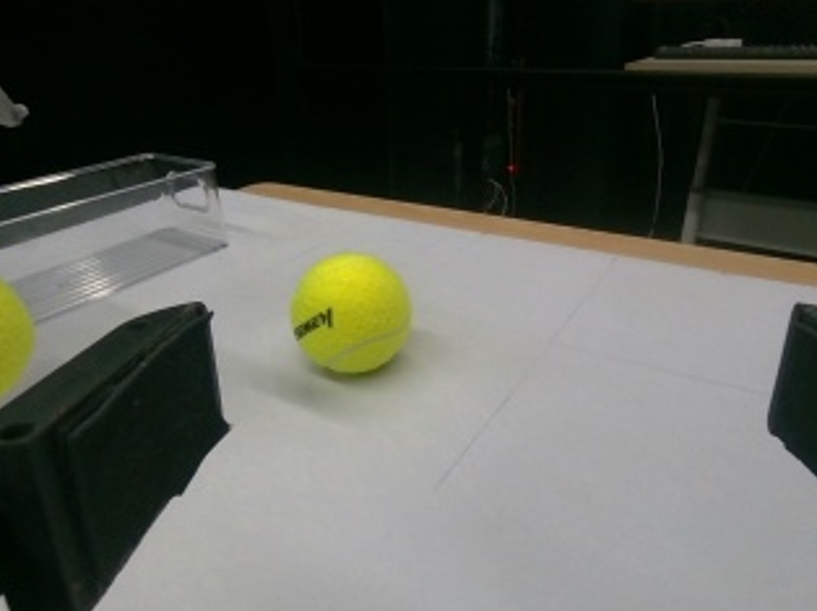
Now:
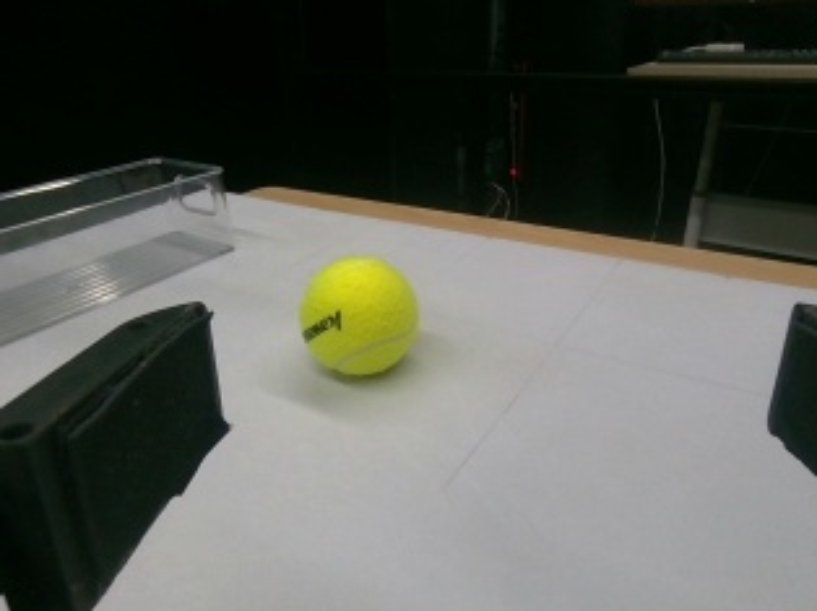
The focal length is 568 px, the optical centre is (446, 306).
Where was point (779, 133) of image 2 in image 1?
[777, 130]
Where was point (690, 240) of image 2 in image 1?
[688, 237]
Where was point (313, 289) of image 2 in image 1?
[304, 286]
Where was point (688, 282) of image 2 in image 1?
[684, 278]
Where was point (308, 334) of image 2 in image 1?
[299, 331]
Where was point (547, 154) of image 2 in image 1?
[545, 150]
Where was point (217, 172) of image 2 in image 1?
[210, 168]
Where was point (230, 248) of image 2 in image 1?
[223, 244]
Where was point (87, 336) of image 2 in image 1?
[77, 333]
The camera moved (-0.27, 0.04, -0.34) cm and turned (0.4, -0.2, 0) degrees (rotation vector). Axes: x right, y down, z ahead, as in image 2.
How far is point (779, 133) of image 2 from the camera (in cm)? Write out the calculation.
In image 1: (777, 130)
Lens distortion: small
With the camera's turn undone = (777, 130) rotated by (-0.4, 0.2, 0) degrees = (779, 134)
Disparity in y = 134 - 133 = 1 px, too small to triangulate
Estimated depth ≈ 148.8 cm
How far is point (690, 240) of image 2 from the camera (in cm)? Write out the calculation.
In image 1: (688, 237)
Lens distortion: small
With the camera's turn undone = (688, 237) rotated by (-0.4, 0.2, 0) degrees = (690, 241)
Disparity in y = 241 - 240 = 1 px, too small to triangulate
Estimated depth ≈ 163.3 cm
